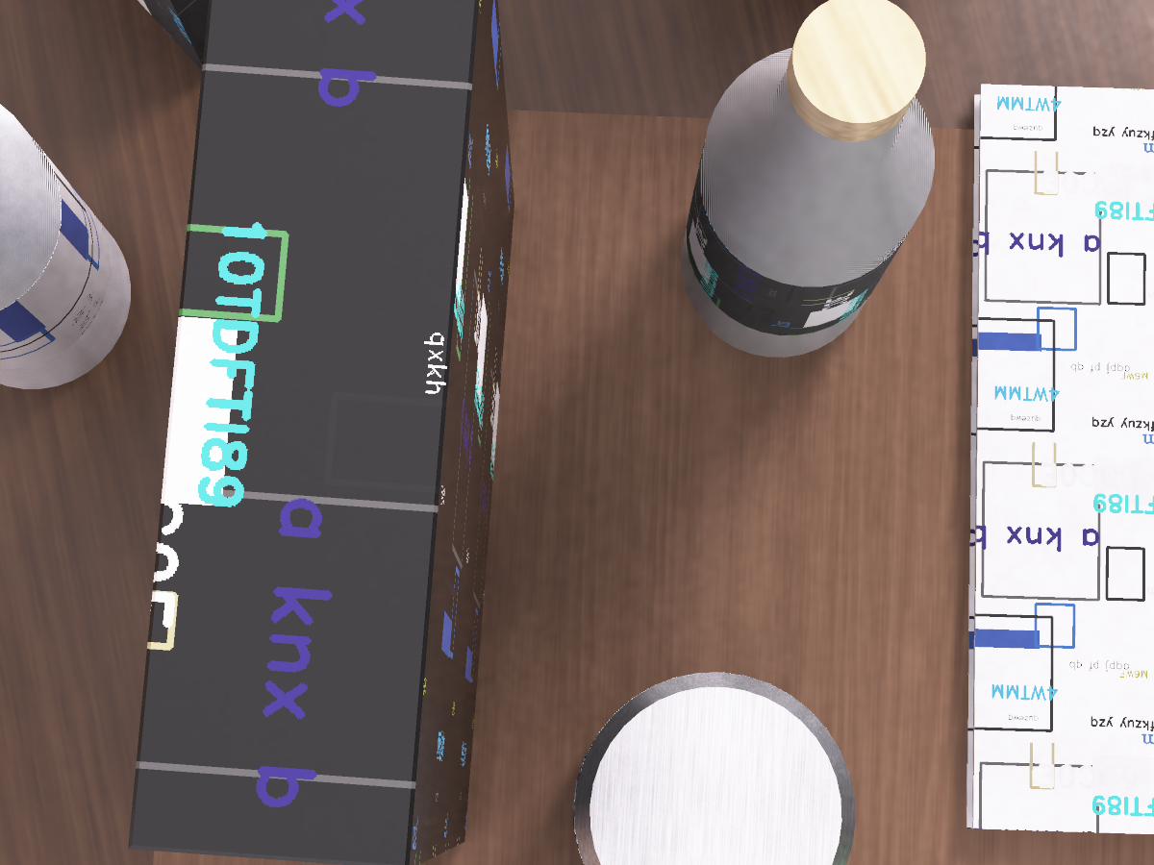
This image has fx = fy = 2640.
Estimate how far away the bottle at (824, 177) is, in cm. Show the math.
Physical size ≈ 5.9 cm
Opposite edges: (702, 151), (926, 200)
Size in the image = √((926 - 702)² + (200 - 151)²) = 229 px
Depth = focal length × physical size / size in the image = 2640 × 5.9 / 229 = 68.0 cm
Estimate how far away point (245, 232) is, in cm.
52.5
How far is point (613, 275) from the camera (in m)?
0.822
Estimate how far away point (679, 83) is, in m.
0.832
